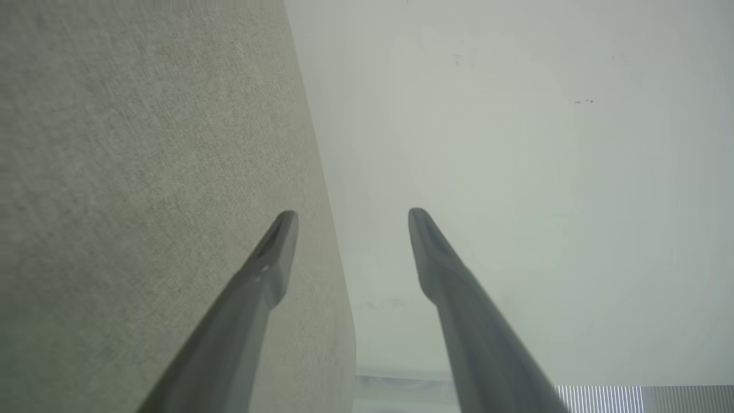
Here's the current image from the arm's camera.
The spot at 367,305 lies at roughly 933 millimetres from the camera.
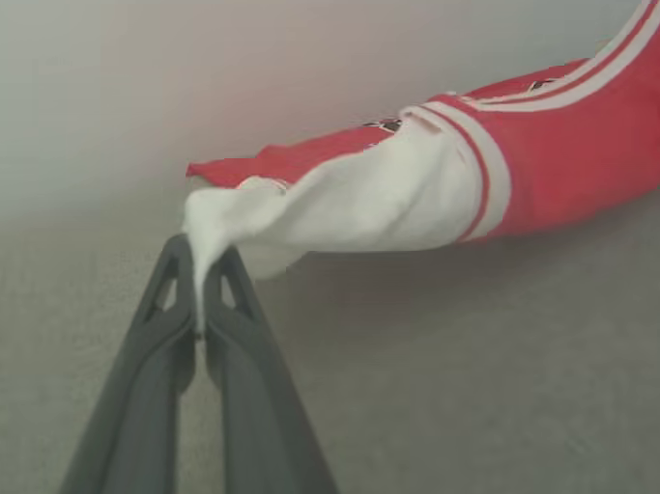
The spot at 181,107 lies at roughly 435 millimetres from the camera.
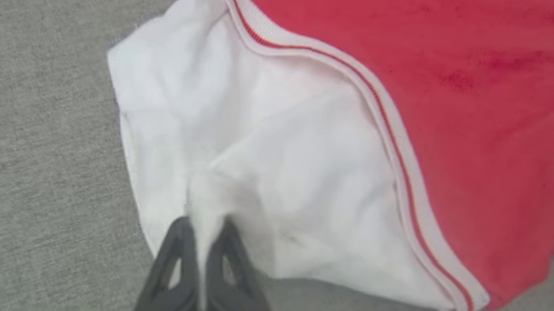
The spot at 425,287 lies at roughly 149 millimetres from the camera.
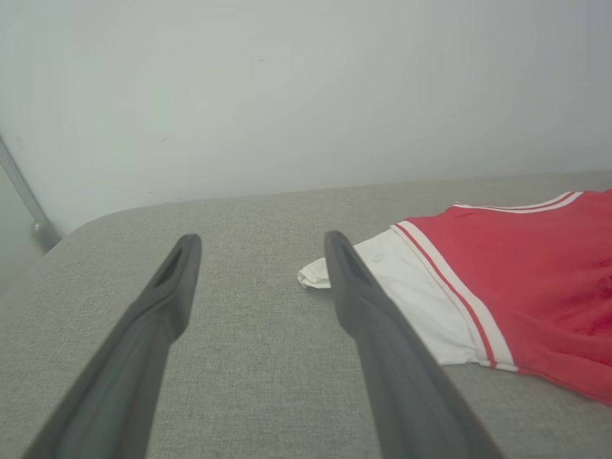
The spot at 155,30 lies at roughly 464 millimetres from the camera.
